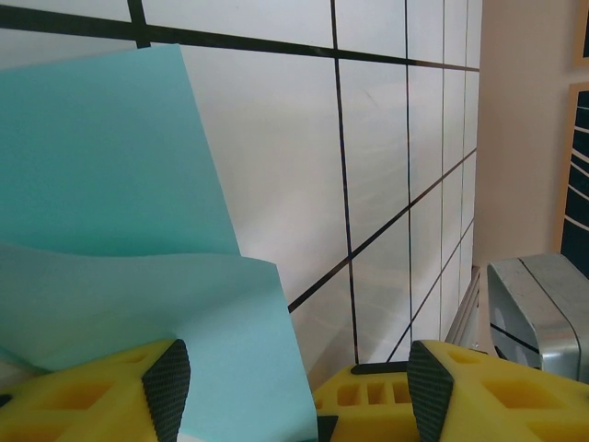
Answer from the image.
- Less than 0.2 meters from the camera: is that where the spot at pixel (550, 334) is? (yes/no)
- yes
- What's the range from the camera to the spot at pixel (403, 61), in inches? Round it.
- approximately 9 inches
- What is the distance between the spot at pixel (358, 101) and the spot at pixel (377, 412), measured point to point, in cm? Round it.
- approximately 14 centimeters
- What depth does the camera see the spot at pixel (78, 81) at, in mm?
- approximately 76 millimeters
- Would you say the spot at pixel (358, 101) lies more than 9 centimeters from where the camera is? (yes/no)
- yes
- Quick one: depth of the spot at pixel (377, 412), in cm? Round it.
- approximately 14 centimeters
